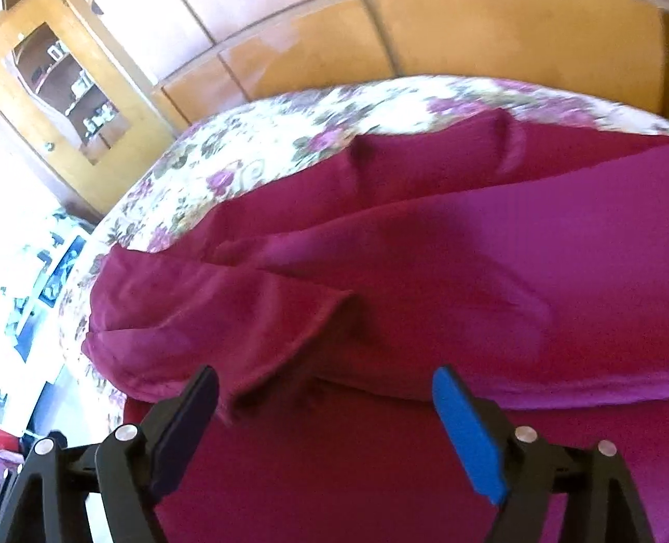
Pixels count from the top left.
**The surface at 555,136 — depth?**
174 mm.

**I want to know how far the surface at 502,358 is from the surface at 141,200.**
515 mm.

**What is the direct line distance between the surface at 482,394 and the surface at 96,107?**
3373 mm.

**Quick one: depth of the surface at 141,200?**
435 mm.

